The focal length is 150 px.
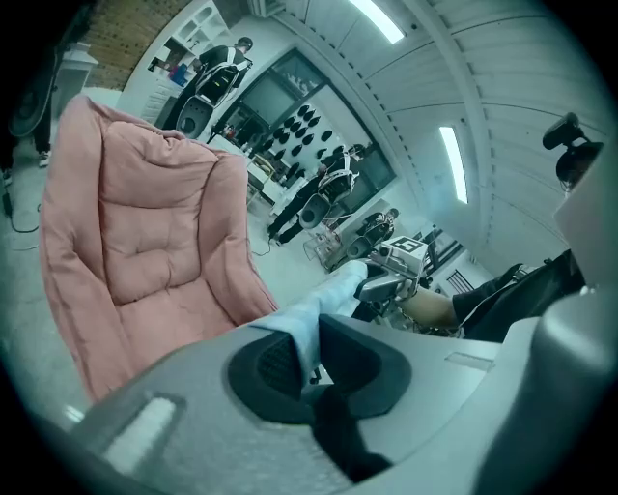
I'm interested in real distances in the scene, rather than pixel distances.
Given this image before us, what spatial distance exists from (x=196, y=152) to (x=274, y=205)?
2224 mm

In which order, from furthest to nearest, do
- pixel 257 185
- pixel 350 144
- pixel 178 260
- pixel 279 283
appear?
pixel 350 144 > pixel 257 185 > pixel 279 283 > pixel 178 260

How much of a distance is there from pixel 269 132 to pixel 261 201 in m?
1.401

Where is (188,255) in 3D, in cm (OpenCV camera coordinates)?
(-46.1, 5.3, 45.1)

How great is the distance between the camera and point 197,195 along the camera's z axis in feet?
1.449

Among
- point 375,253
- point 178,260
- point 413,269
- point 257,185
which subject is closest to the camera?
point 413,269

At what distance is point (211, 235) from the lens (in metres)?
0.495

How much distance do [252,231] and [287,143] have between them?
2.126 meters

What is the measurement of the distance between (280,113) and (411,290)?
3.329m

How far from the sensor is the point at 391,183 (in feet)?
10.602

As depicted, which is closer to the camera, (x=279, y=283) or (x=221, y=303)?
(x=221, y=303)

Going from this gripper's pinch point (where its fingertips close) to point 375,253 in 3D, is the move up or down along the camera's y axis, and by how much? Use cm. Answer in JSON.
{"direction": "up", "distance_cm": 3.0}

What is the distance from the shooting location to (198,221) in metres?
0.478

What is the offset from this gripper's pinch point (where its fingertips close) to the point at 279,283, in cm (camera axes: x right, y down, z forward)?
(-31.7, 34.9, 123.4)

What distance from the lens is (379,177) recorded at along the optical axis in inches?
131.14

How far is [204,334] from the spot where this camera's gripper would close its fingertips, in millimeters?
540

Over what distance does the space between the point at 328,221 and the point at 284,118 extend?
248.1 cm

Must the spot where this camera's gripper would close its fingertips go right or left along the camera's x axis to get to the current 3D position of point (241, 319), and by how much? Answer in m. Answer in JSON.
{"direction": "left", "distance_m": 0.265}

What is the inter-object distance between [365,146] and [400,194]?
4.974ft

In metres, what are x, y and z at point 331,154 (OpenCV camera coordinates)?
(0.430, -1.906, 2.885)

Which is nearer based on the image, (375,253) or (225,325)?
(375,253)

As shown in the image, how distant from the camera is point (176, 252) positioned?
413mm

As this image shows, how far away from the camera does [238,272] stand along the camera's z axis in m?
0.501

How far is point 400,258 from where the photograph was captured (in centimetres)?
23.7

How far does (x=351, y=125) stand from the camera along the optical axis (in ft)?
8.508

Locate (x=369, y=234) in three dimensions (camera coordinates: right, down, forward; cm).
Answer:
(117.8, -14.9, 287.2)

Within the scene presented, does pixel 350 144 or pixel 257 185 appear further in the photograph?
pixel 350 144
